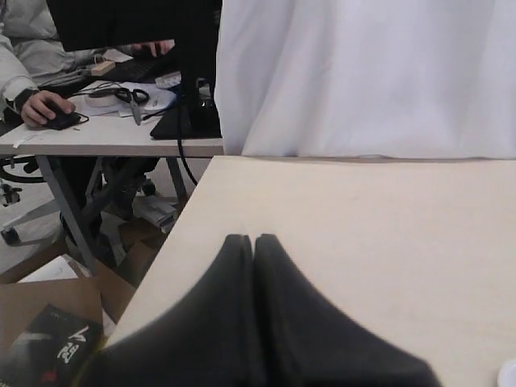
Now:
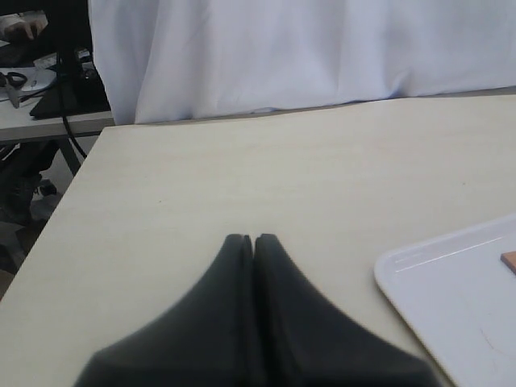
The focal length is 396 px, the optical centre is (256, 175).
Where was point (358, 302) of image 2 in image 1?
out of view
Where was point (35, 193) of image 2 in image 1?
[138, 191]
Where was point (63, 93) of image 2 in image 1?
[180, 116]
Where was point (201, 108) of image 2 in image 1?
[307, 148]
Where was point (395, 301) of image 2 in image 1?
out of view
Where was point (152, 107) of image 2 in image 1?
[261, 143]
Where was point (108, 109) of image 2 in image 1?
[219, 136]
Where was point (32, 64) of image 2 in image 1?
[154, 82]
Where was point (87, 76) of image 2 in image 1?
[203, 104]
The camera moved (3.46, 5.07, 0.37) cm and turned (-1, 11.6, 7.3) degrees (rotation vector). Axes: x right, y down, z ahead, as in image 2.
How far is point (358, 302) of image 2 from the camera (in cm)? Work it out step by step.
Same point in image 1: out of view, so can't triangulate
Depth by eye ≈ 32.6 cm
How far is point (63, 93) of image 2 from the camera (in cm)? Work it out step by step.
Same point in image 1: (180, 116)
Lens distortion: small
With the camera's turn undone = (180, 116) rotated by (1, -11.6, -7.3) degrees = (84, 121)
Disparity in y = 121 - 93 = 28 px
Pixels from centre = 121 - 175 = -54 px
Depth = (focal length · move down - pixels from centre · move ahead) / disparity = (396 · 5.07 - (-54) · 0.37) / 28 = (2007.72 - (-19.98)) / 28 = 2027.7 / 28 = 72.4 cm
